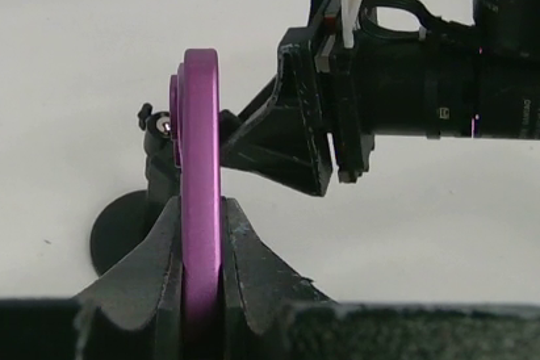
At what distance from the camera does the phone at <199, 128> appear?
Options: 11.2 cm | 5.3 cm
11.2 cm
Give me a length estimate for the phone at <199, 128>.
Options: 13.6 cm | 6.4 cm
6.4 cm
